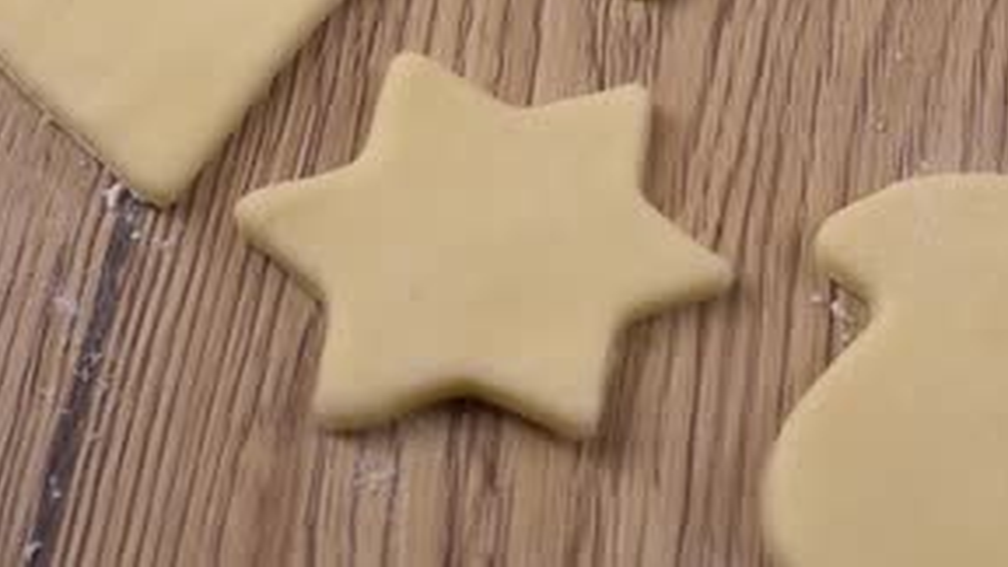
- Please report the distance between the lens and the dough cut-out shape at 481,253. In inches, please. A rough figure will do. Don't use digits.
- Seventeen inches.
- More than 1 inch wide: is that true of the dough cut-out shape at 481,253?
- Yes.
